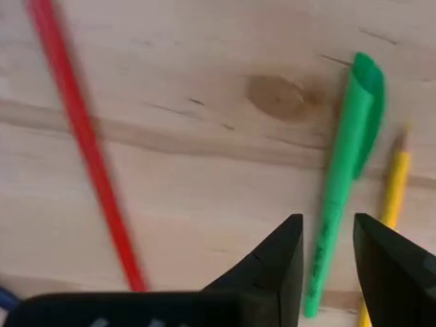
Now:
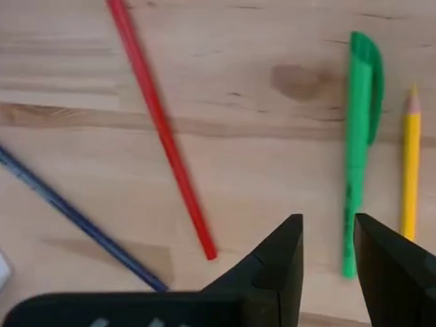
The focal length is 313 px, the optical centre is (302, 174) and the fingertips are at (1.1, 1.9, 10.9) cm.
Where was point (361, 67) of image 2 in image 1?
[360, 93]
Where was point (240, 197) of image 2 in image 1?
[185, 225]
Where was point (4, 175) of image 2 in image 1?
out of view
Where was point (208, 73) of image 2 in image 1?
[160, 69]
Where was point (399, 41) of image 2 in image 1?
[402, 72]
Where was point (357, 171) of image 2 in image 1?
[338, 205]
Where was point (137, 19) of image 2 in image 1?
out of view
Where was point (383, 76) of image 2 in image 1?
[384, 105]
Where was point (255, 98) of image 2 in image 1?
[221, 109]
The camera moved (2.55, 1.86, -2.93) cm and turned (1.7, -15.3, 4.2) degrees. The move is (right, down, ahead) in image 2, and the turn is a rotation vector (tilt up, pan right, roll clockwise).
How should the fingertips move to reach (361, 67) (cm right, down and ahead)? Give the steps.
Match in image 1: (360, 93)
Lens distortion: small
Corrected for the turn = (360, 93) rotated by (-1.7, 15.3, -4.2) degrees = (446, 89)
Shift in x = 446 - 361 = 85 px
Pixels from centre = 446 - 302 = 144 px
Depth = (focal length × move right - pixels from centre × move ahead) / shift = (313 × 2.55 - 144 × (-2.93)) / 85 = (798.15 - (-421.92)) / 85 = 1220.07 / 85 = 14.4 cm
Right of the camera = (x - centre x) × depth / focal length = (361 - 302) × 14.4 / 313 = 2.7 cm
Down from the camera = (y - centre y) × depth / focal length = (67 - 174) × 14.4 / 313 = -4.9 cm
Offset = (right, down, depth) - fingertips = (2.7, -4.9, 14.4) - (1.1, 1.9, 10.9) = (1.6, -6.8, 3.5) cm
Between the fingers? no
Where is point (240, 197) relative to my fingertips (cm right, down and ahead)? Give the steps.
Match in image 1: (185, 225)
Lens distortion: small
Corrected for the turn = (185, 225) rotated by (-1.7, 15.3, -4.2) degrees = (277, 236)
Shift in y = 236 - 197 = 39 px
Pixels from centre = 236 - 174 = 62 px
Depth = (focal length × move down - pixels from centre × move ahead) / shift = (313 × 1.86 - 62 × (-2.93)) / 39 = (582.18 - (-181.66)) / 39 = 763.84 / 39 = 19.6 cm
Right of the camera = (x - centre x) × depth / focal length = (240 - 302) × 19.6 / 313 = -3.9 cm
Down from the camera = (y - centre y) × depth / focal length = (197 - 174) × 19.6 / 313 = 1.4 cm
Offset = (right, down, depth) - fingertips = (-3.9, 1.4, 19.6) - (1.1, 1.9, 10.9) = (-5.0, -0.5, 8.7) cm
Between the fingers? no
